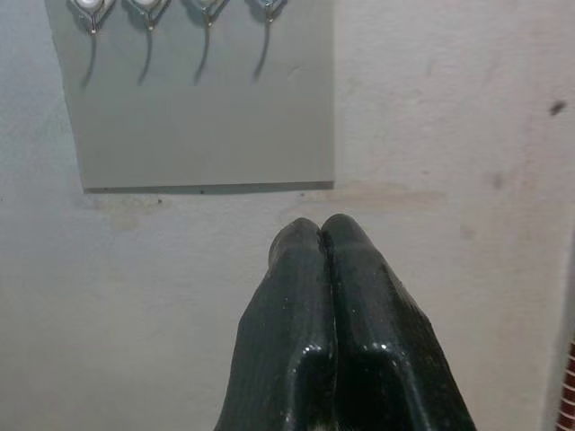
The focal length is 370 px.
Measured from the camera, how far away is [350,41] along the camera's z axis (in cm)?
36.1

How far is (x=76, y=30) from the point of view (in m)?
0.375

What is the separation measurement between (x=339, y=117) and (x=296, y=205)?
10.6cm

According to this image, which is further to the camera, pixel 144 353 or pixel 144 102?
pixel 144 353

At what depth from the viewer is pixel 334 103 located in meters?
0.376

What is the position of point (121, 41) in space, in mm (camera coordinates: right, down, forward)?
(-172, -177, 374)

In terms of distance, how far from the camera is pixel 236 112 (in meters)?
0.384

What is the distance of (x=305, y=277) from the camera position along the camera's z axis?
0.221 ft

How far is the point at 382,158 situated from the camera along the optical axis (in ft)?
1.276

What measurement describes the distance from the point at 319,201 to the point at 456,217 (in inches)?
6.04

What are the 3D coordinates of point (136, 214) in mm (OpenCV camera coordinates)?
(-179, 3, 426)

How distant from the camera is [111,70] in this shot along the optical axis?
1.256 feet

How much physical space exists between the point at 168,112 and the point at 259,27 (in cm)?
13.0

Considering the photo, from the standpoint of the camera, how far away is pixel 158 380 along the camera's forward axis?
19.10 inches

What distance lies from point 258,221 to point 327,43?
202mm

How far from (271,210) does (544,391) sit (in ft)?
1.321

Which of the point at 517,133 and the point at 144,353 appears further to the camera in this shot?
the point at 144,353

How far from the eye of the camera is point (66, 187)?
42.4 centimetres

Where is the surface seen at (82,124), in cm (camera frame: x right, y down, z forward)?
(-22.9, -9.8, 40.2)

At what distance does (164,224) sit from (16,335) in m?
0.271

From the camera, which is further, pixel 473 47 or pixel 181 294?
pixel 181 294
